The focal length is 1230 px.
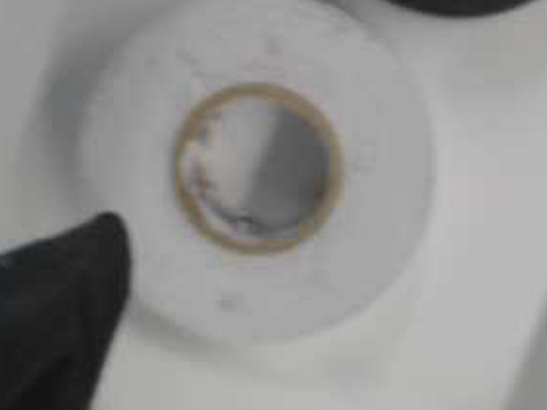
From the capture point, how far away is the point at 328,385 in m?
0.288

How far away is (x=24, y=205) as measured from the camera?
287 millimetres

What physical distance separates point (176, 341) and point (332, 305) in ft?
0.131

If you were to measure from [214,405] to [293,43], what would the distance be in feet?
0.271

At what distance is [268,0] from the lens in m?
0.264

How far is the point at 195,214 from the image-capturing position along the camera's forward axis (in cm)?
26.8

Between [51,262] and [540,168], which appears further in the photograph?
[540,168]

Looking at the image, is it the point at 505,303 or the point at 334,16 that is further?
the point at 505,303

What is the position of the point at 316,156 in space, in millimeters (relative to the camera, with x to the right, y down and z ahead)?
(10, -11, 280)

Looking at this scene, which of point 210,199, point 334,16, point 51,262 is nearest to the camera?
point 51,262

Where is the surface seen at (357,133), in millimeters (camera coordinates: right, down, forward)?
(18, -15, 265)

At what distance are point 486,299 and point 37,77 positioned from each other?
0.115 metres

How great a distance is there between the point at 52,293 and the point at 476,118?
0.163 meters

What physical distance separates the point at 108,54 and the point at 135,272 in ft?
0.167

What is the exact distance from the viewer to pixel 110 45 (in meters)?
0.281

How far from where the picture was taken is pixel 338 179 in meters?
0.267

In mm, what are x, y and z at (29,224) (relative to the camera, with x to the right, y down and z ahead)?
(-56, 4, 287)

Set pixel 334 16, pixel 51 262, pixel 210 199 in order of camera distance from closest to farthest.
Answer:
pixel 51 262
pixel 334 16
pixel 210 199

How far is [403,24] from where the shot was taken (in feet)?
0.908

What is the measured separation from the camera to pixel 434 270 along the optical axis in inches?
11.18

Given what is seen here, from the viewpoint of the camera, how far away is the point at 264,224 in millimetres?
285

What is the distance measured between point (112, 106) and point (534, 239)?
0.330 feet

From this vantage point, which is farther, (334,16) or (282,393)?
(282,393)
